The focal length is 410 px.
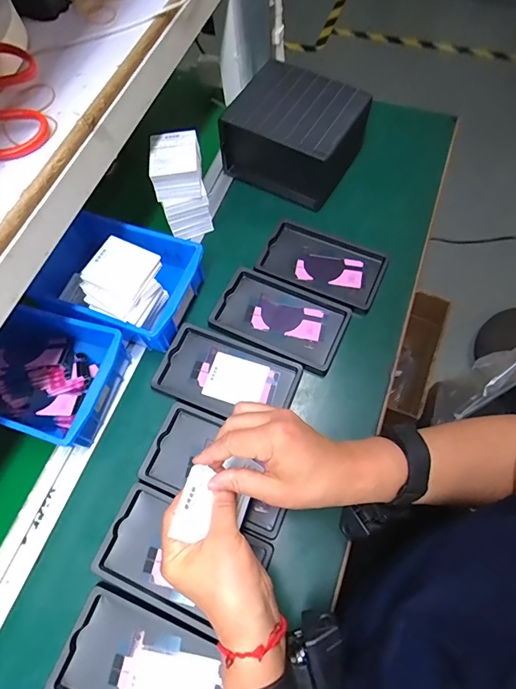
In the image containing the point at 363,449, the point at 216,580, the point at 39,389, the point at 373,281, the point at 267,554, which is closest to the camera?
the point at 216,580

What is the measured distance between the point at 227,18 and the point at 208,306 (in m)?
0.396

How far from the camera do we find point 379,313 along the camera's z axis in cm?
52.3

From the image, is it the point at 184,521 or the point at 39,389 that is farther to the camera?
the point at 39,389

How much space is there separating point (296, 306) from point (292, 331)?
0.037 meters

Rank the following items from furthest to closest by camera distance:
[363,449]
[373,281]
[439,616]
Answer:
[373,281]
[363,449]
[439,616]

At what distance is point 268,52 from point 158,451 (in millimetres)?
587

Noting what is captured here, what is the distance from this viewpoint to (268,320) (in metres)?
0.527

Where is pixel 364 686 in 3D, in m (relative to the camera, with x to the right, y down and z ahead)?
(0.073, 0.236, 0.285)

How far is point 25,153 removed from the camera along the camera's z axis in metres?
0.341

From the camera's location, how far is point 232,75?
0.629 m

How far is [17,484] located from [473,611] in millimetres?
467

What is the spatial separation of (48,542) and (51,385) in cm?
16.7

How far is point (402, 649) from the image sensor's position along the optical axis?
0.900ft

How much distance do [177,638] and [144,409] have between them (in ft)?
0.749

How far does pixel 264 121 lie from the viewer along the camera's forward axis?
1.753ft

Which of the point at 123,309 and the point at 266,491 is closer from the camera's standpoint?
the point at 266,491

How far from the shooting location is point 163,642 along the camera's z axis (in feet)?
1.271

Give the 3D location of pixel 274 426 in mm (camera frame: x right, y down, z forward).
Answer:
(13, 64, 323)

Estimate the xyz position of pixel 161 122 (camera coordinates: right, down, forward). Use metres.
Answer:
(-0.177, -0.407, 0.758)

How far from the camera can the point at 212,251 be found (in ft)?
1.883

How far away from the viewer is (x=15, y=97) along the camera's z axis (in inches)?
14.73
